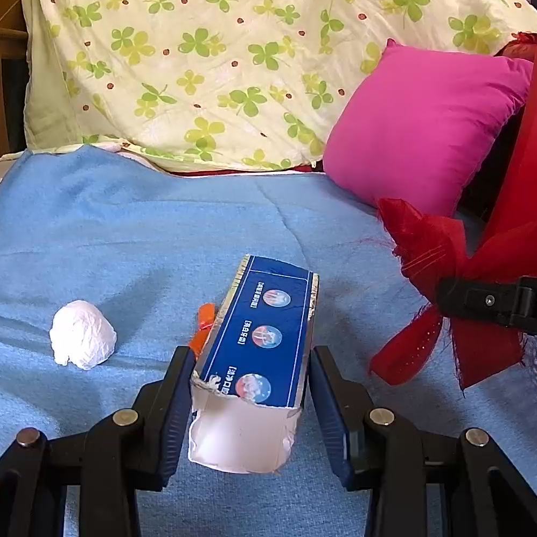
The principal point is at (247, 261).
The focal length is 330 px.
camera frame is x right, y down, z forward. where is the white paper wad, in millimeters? (-129, 50, 231)
